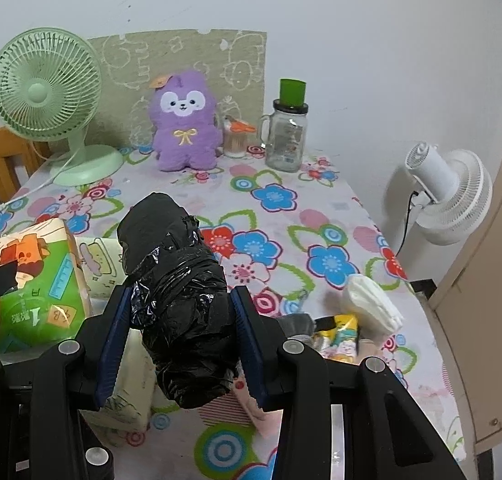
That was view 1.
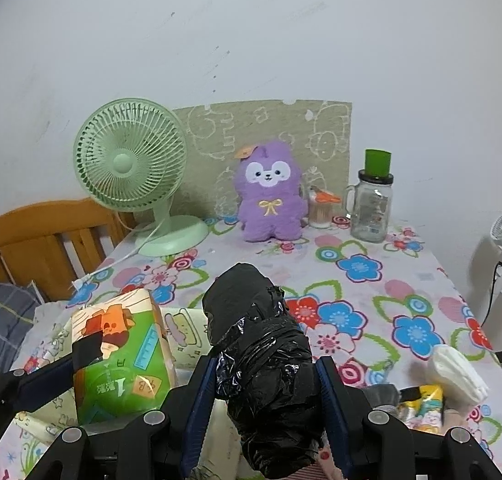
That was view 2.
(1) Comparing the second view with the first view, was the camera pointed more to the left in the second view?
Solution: yes
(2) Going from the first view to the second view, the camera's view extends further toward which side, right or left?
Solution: left
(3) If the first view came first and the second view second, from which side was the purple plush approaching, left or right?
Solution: left
